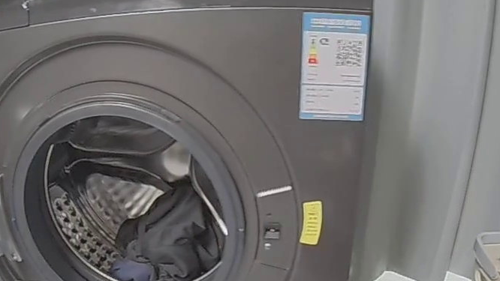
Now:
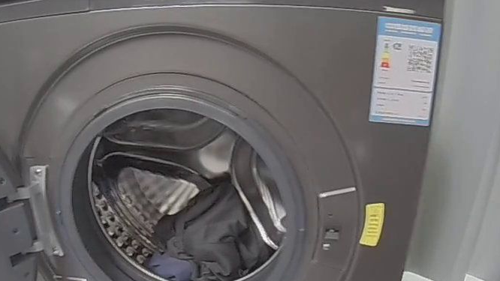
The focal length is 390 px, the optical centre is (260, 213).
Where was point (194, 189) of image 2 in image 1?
[157, 192]
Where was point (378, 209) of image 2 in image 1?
[316, 207]
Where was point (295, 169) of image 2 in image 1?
[230, 170]
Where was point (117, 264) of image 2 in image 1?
[75, 268]
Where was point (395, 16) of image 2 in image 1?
[320, 11]
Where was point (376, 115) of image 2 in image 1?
[306, 112]
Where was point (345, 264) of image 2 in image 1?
[288, 263]
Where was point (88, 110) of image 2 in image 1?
[35, 119]
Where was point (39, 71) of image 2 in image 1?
out of view
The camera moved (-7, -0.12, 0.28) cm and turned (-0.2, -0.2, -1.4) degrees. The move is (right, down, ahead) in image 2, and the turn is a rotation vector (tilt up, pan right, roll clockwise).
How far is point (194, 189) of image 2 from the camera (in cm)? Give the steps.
Match in image 1: (157, 192)
Lens distortion: small
Corrected for the turn = (157, 192) rotated by (0.2, 0.2, 1.4) degrees = (159, 188)
Shift in x = 159 − 194 = -35 px
Pixels from centre = 159 − 260 = -101 px
Depth = (focal length × move right − pixels from centre × move ahead) ÷ shift = (390 × (-7) − (-101) × 0.28) ÷ (-35) = (-2730 − (-28.28)) ÷ (-35) = -2701.72 ÷ (-35) = 77.2 cm
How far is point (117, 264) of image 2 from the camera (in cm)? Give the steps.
Match in image 1: (75, 268)
Lens distortion: too large to triangulate
Estimated depth ≈ 57.8 cm
